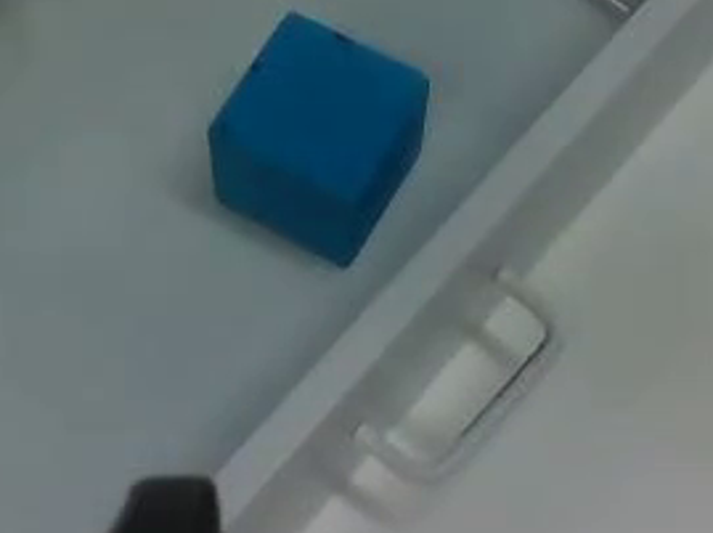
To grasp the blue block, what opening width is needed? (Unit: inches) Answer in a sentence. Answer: Measured across, the blue block comes to 2.3 inches.
